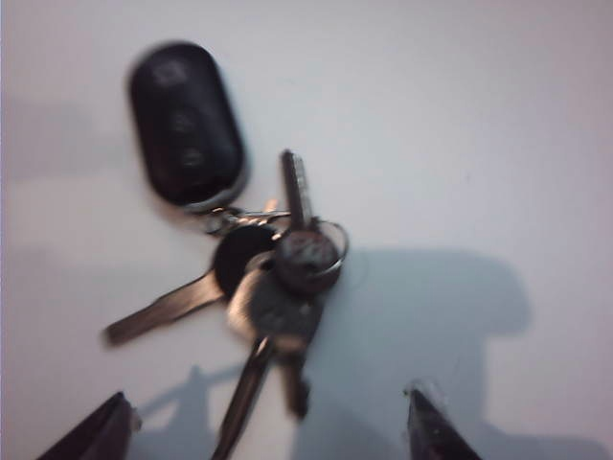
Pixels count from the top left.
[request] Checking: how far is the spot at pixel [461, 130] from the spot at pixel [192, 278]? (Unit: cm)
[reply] 10.9
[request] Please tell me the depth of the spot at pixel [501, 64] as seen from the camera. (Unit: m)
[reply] 0.166
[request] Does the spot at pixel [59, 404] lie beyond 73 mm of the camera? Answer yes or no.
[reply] yes
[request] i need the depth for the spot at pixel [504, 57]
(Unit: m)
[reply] 0.167
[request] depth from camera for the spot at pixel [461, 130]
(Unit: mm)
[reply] 159
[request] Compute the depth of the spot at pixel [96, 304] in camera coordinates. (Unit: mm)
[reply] 148
